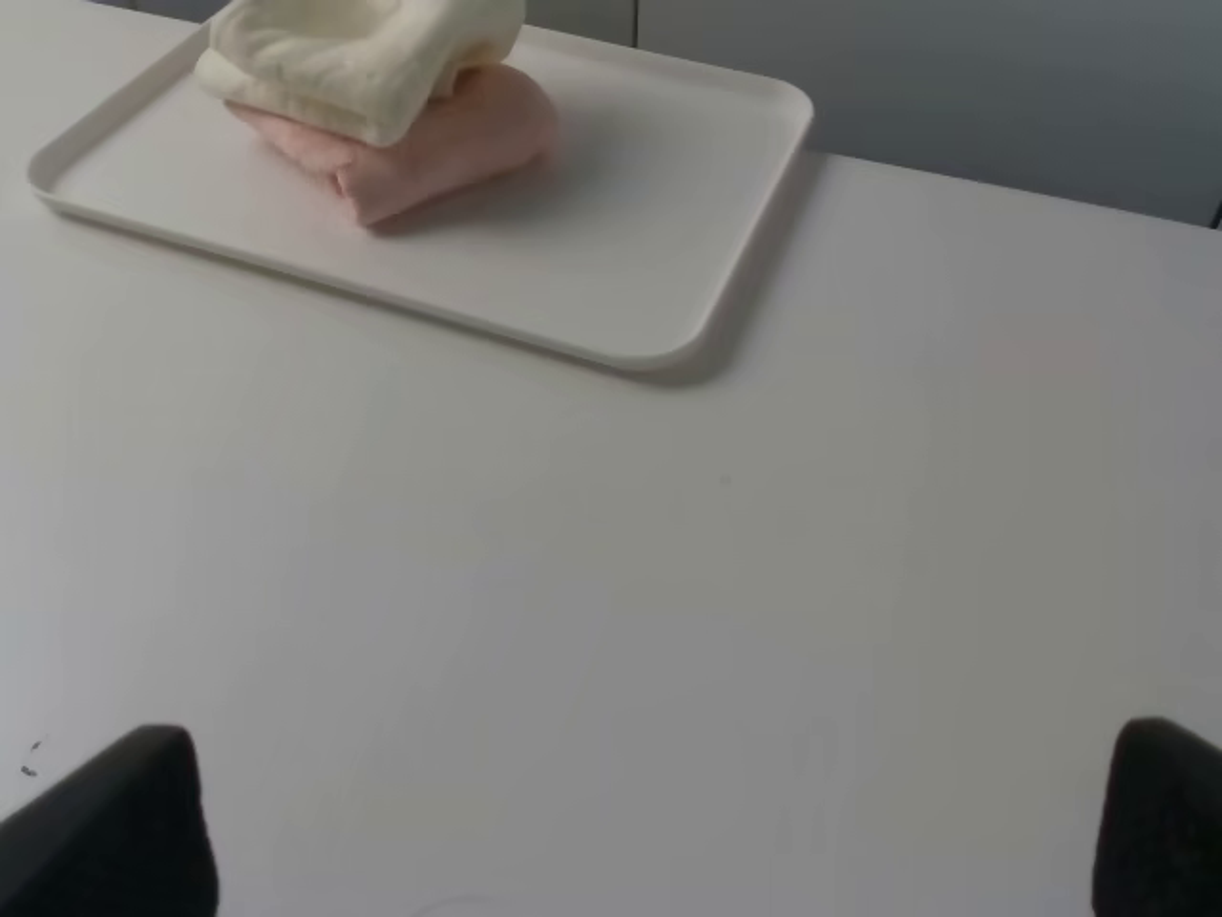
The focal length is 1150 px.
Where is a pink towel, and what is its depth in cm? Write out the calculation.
Location: (485, 132)
Opposite edges: (298, 164), (556, 127)
Size in pixels = √((556 - 298)² + (164 - 127)²) = 261 px
Physical size ≈ 13.9 cm
Depth = focal length × physical size / size in pixels = 1150 × 13.9 / 261 = 61.2 cm
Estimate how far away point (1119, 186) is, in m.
0.725
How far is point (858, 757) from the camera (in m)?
0.399
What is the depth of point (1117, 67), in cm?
67.9
